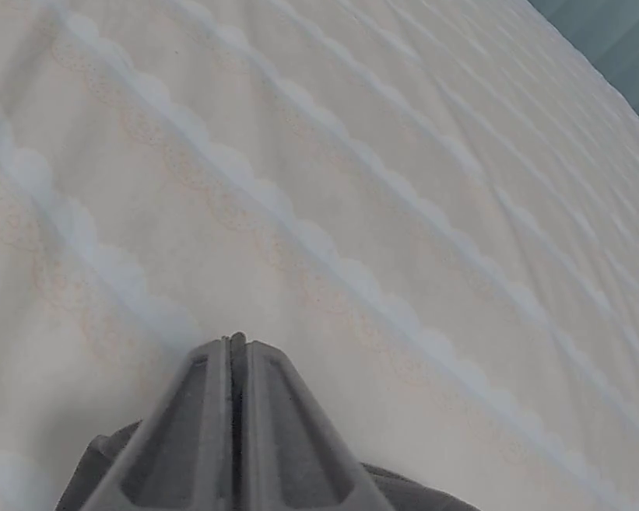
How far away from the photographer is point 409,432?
0.625 ft

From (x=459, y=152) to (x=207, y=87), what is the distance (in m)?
0.200

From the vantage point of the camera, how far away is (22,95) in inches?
5.48

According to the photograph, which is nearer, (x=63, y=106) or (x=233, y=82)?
(x=63, y=106)

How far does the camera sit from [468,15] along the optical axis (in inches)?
18.91

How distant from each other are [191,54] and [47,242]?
13.7 centimetres

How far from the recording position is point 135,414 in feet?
0.435

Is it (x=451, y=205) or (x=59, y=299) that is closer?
(x=59, y=299)

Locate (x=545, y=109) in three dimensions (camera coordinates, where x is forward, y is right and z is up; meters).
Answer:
(0.467, 0.293, 0.166)

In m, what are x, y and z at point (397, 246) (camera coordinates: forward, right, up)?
(0.229, 0.043, 0.004)

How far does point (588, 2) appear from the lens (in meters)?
0.984

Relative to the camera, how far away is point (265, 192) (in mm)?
195

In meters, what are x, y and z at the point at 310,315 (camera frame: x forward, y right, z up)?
(0.185, -0.003, -0.027)

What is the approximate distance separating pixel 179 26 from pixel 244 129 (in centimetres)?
8.3

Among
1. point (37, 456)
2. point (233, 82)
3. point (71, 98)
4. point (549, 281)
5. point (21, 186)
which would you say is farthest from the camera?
point (549, 281)

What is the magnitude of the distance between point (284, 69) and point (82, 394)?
0.691ft

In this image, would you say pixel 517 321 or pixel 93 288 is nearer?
pixel 93 288

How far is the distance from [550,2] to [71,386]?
1.457 m

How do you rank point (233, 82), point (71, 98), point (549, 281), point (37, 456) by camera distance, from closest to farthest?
point (37, 456), point (71, 98), point (233, 82), point (549, 281)

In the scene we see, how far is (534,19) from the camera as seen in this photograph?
717 millimetres

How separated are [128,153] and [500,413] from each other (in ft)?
0.782

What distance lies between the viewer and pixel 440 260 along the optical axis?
0.244 metres

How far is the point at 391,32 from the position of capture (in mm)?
334
